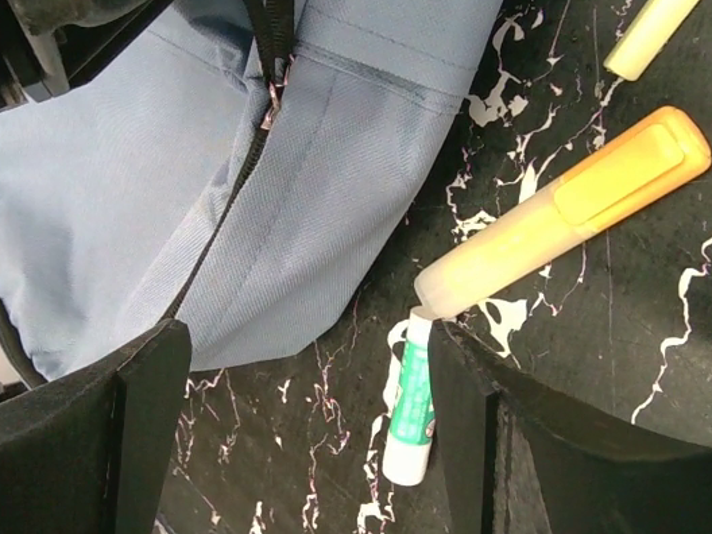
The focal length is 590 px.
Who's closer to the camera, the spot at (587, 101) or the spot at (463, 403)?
the spot at (463, 403)
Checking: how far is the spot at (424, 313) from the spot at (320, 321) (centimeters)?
4.8 centimetres
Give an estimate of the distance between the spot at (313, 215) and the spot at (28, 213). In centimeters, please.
21.8 centimetres
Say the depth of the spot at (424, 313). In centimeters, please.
24.8 centimetres
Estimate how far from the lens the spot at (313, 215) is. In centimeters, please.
19.7 centimetres
